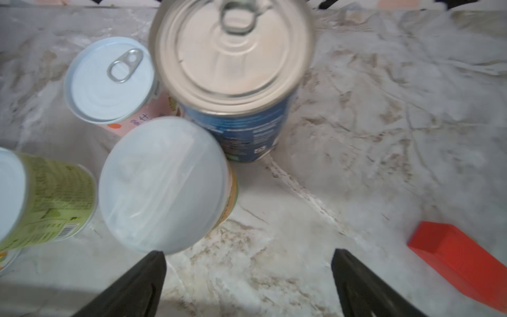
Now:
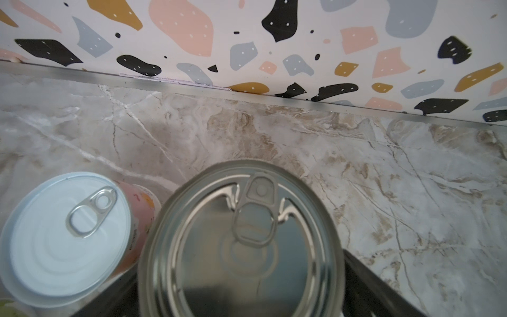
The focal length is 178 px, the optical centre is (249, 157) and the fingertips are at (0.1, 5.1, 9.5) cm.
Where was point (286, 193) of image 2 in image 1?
out of view
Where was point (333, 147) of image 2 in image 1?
[339, 41]
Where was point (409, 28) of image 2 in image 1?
out of view
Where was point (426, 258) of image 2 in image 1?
[440, 136]
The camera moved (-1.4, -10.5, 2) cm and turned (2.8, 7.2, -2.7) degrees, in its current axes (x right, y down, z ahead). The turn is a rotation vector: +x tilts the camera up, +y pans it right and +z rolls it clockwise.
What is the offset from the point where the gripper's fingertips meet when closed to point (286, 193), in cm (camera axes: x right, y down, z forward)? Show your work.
Same point in image 1: out of view, so can't triangulate
Estimated depth ≈ 8.3 cm
Right of the camera = (x - centre x) * depth / focal length = (286 - 249) * 8.3 / 178 = 1.7 cm
Down from the camera = (y - centre y) * depth / focal length = (193 - 157) * 8.3 / 178 = 1.7 cm
Offset = (right, down, depth) - fingertips = (1.7, 1.7, 8.3) - (0.1, 5.1, 9.5) = (1.6, -3.4, -1.2) cm
Would the fingertips close on that exact spot? no
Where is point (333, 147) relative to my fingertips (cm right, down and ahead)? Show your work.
Same point in image 1: (339, 41)
Lens distortion: small, but non-square pixels can throw off triangulation
Estimated depth ≈ 21.6 cm
Right of the camera = (x - centre x) * depth / focal length = (333 - 249) * 21.6 / 178 = 10.2 cm
Down from the camera = (y - centre y) * depth / focal length = (147 - 157) * 21.6 / 178 = -1.2 cm
Offset = (right, down, depth) - fingertips = (10.2, -1.2, 21.6) - (0.1, 5.1, 9.5) = (10.1, -6.3, 12.1) cm
Would the fingertips close on that exact spot? no
